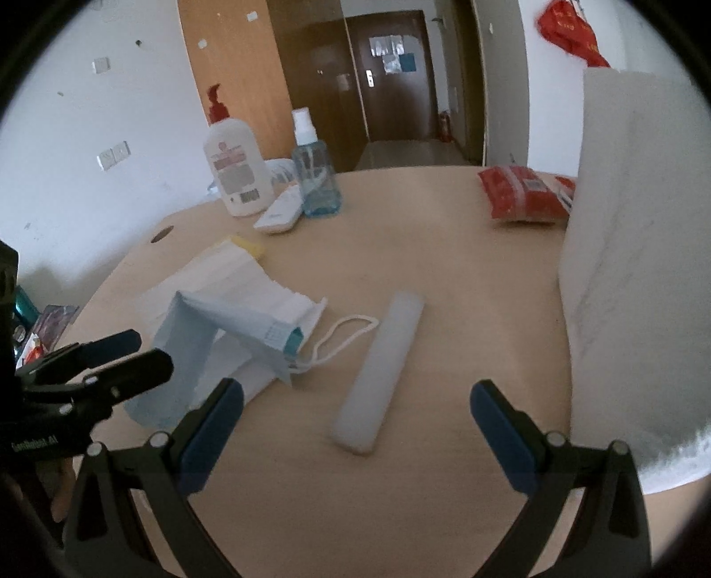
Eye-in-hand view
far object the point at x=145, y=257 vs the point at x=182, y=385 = point at x=145, y=257
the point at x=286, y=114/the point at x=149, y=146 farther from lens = point at x=286, y=114
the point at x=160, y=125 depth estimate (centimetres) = 92
